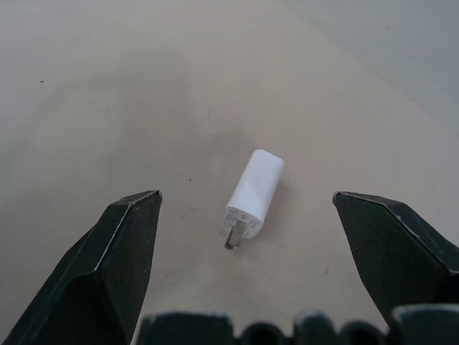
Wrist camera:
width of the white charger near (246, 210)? approximately 1.7 centimetres
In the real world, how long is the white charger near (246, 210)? approximately 5.1 centimetres
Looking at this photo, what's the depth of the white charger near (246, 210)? approximately 12.2 centimetres
